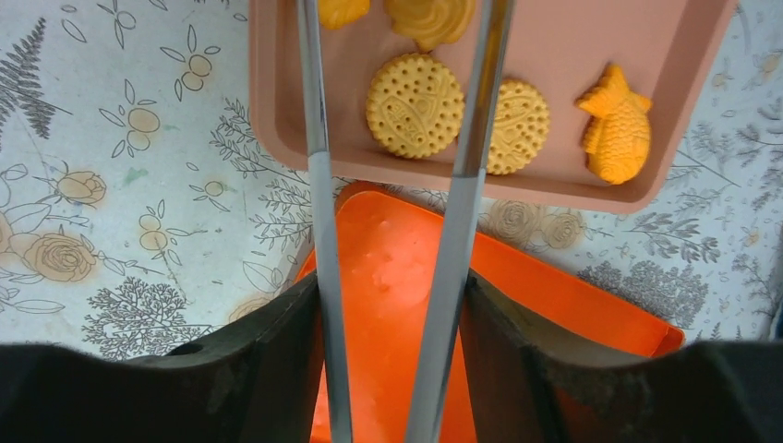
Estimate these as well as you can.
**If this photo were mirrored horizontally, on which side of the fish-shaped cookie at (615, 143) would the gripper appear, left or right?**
right

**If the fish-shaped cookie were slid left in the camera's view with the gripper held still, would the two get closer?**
yes

